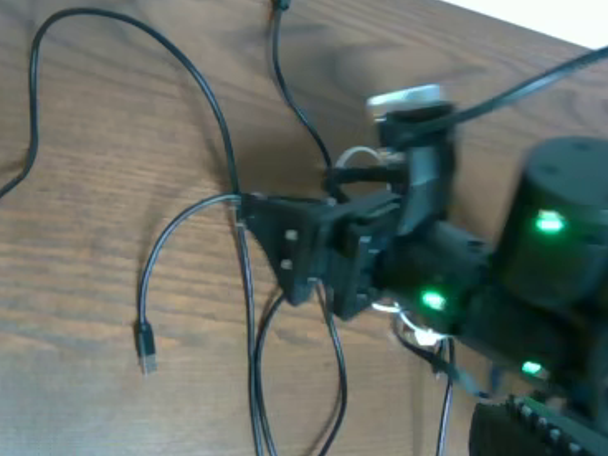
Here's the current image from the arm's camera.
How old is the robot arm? Can't tell from the photo.
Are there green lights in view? Yes, several.
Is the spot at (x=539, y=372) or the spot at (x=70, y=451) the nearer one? The spot at (x=539, y=372)
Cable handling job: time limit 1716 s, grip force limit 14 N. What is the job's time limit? The time limit for the job is 1716 s.
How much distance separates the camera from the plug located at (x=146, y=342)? 37.3cm
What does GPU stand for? Graphics processing unit.
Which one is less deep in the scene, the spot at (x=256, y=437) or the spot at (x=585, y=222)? The spot at (x=585, y=222)
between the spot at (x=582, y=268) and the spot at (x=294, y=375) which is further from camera The spot at (x=294, y=375)
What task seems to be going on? A robot arm seems to be handling black cables on a wooden surface.
